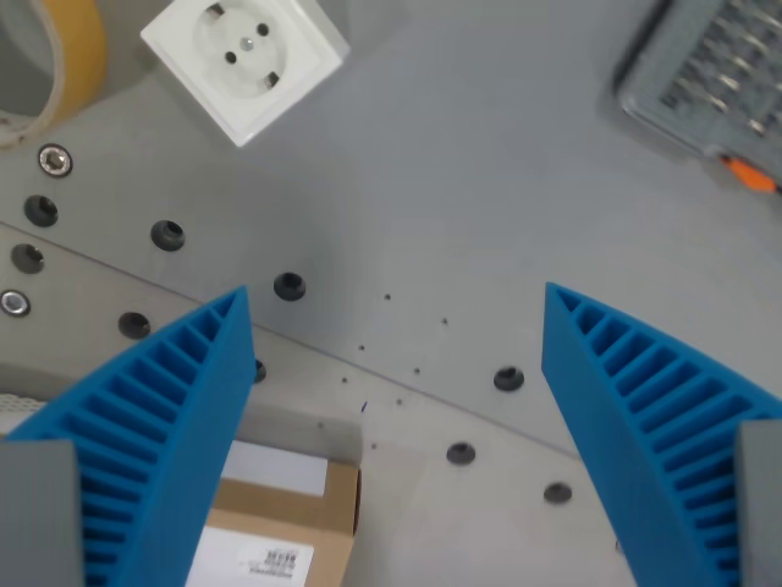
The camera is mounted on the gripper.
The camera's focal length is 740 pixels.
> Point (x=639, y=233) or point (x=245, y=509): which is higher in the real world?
Point (x=245, y=509)
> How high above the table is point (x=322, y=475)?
Roughly 1.9 centimetres
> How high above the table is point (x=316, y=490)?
Roughly 3.4 centimetres
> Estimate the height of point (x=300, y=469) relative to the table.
Roughly 1.8 centimetres
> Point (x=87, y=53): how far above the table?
Roughly 2.3 centimetres
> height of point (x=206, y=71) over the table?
Roughly 4.5 centimetres
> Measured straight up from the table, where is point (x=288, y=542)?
Roughly 6.4 centimetres
